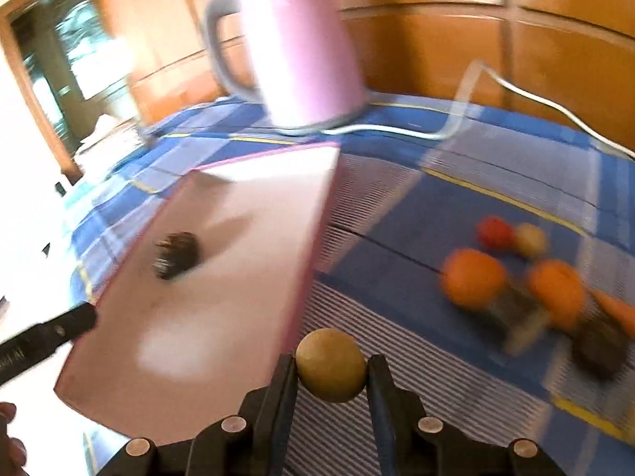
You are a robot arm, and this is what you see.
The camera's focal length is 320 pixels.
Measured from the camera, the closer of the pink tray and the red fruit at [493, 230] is the red fruit.
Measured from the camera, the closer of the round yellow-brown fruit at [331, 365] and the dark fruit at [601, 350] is the round yellow-brown fruit.
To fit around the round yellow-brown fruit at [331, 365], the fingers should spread 2.4 centimeters.
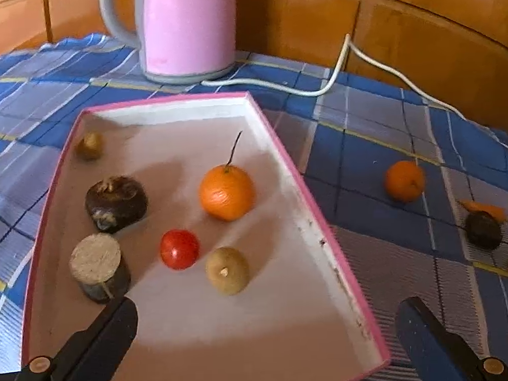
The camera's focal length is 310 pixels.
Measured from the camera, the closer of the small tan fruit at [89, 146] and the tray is the tray.
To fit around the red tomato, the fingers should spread 2.6 centimeters.
